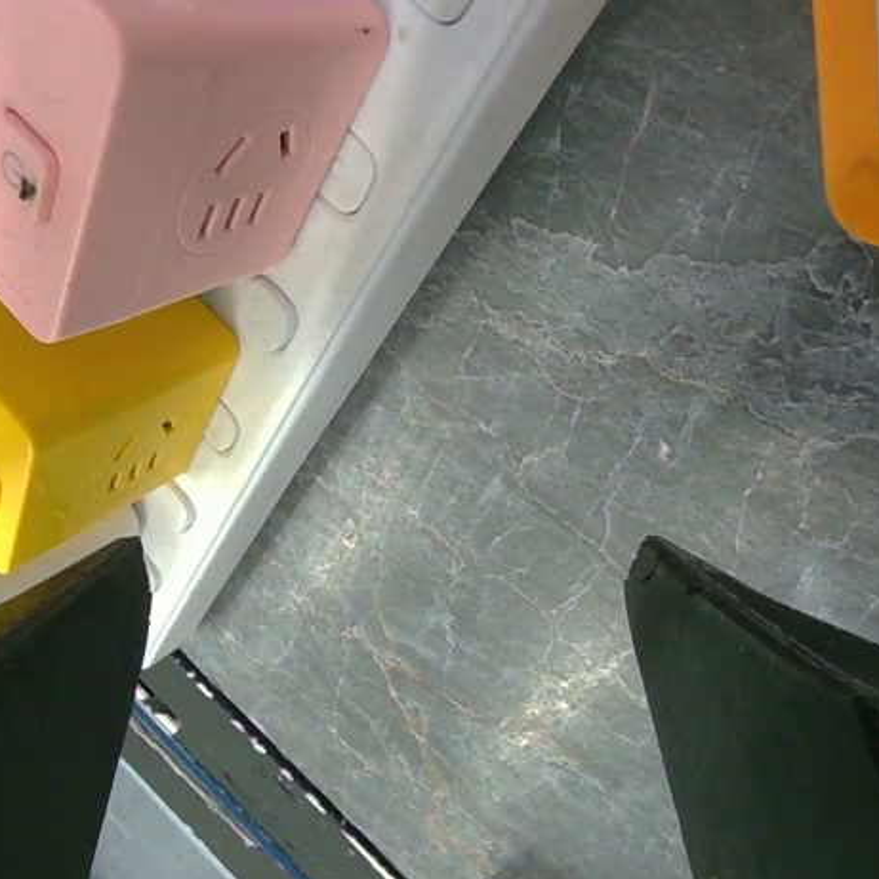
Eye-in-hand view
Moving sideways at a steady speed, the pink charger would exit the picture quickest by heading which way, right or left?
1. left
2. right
1
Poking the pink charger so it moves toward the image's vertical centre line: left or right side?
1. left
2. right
1
